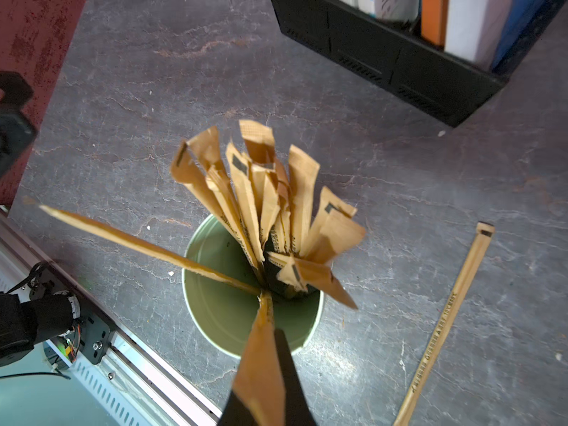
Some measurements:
Input: Of the spot at pixel column 332, row 339 and the spot at pixel column 102, row 166, which is a longer way from the camera?
Output: the spot at pixel column 102, row 166
Input: Is the spot at pixel column 307, row 323 more remote from the camera than the spot at pixel column 406, row 137?
Output: nope
Input: What depth would a depth sensor at the camera report for the spot at pixel column 25, row 229?
Output: 44.6 cm
Input: Camera distance of the spot at pixel column 109, row 285?
Output: 38.9 cm
